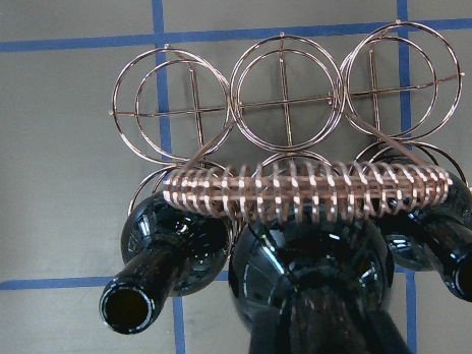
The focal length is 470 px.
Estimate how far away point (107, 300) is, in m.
0.219
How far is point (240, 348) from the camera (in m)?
0.487
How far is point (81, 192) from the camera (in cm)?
47.2
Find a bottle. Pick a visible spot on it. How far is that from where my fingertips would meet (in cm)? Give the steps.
Where the fingertips would meet: pixel (322, 342), depth ≈ 16.0 cm
Bottle: pixel (175, 249), depth ≈ 26.3 cm
Ahead = object depth − fingertip depth = 26.3 − 16.0 = 10.3 cm
Right of the fingertips ≈ -7.5 cm
Down from the fingertips ≈ -1.3 cm
Total distance = √(ahead² + right² + down²) = √(10.3² + (-7.5)² + (-1.3)²) = 12.8 cm
